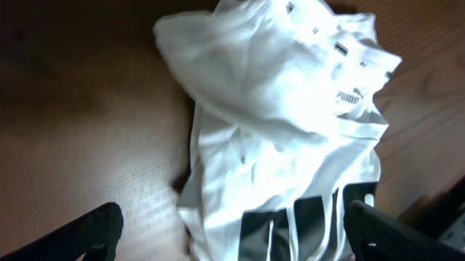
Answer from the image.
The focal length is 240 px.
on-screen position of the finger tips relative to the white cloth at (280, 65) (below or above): below
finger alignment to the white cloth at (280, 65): right: 0.029m, up: 0.044m
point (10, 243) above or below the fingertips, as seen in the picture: below
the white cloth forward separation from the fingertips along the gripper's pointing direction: 0.079m
